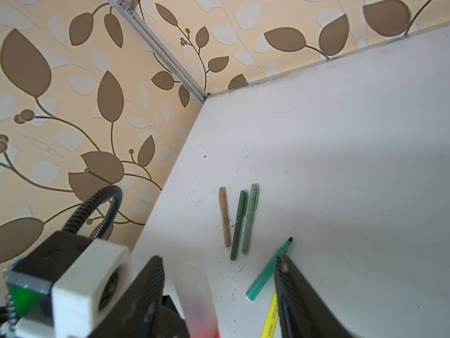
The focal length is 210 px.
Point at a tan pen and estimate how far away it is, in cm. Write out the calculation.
Location: (222, 192)
Endpoints: (221, 187), (228, 247)
Apparent size = sqrt((228 - 221)^2 + (247 - 187)^2) = 60 px
Real size ≈ 13.5 cm
Distance = focal length * real size / apparent size = 210 * 13.5 / 60 = 47.2 cm
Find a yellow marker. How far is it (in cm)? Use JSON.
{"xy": [266, 327], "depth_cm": 31.4}
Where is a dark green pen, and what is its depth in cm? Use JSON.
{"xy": [243, 193], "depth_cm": 47.8}
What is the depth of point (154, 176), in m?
0.780
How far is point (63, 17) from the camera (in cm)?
59.6
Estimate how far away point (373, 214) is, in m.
0.318
